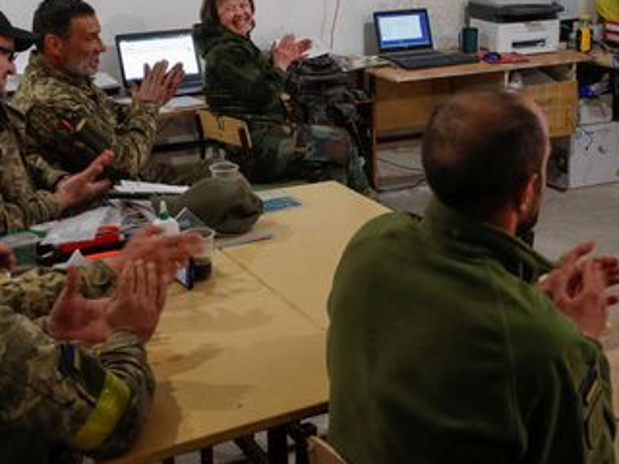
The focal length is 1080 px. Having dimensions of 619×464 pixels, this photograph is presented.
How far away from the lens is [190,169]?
401 centimetres

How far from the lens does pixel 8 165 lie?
2981 mm

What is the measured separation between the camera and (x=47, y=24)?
11.3 feet

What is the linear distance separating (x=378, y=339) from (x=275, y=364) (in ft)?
1.73

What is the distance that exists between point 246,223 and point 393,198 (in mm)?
3088

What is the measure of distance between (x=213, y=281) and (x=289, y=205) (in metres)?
0.62

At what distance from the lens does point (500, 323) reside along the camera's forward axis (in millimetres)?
1473

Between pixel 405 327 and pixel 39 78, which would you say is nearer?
pixel 405 327

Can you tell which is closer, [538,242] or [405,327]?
[405,327]

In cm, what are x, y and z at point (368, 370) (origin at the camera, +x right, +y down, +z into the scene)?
(9, 20, 161)

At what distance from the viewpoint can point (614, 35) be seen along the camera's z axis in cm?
623

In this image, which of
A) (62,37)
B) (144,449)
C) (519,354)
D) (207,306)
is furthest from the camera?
(62,37)

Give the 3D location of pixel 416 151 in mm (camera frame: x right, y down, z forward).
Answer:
(638, -476, 6381)

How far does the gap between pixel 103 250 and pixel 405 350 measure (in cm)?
122

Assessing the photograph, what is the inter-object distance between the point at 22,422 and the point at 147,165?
2283mm

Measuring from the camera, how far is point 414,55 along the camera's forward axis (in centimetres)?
579

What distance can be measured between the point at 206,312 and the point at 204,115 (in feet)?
7.30

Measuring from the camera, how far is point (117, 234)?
2.61m

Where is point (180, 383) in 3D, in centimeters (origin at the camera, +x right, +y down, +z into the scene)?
(-23, 28, 201)

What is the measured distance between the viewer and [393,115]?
5.97 m

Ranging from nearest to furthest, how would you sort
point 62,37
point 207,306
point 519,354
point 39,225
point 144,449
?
point 519,354, point 144,449, point 207,306, point 39,225, point 62,37

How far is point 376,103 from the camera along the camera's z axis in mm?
5817

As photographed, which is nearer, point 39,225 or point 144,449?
point 144,449
